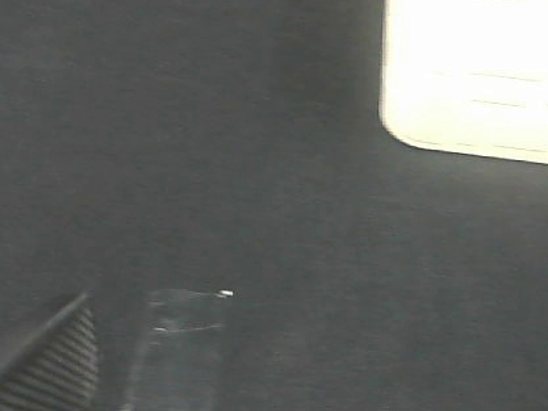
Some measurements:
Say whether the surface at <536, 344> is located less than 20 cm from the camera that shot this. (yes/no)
no
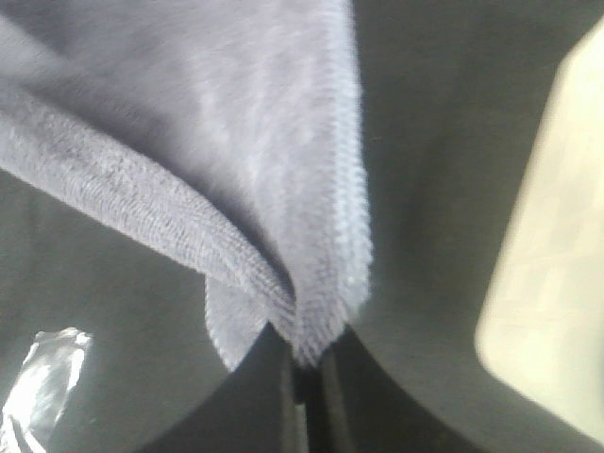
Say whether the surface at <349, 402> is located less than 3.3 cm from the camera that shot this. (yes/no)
no
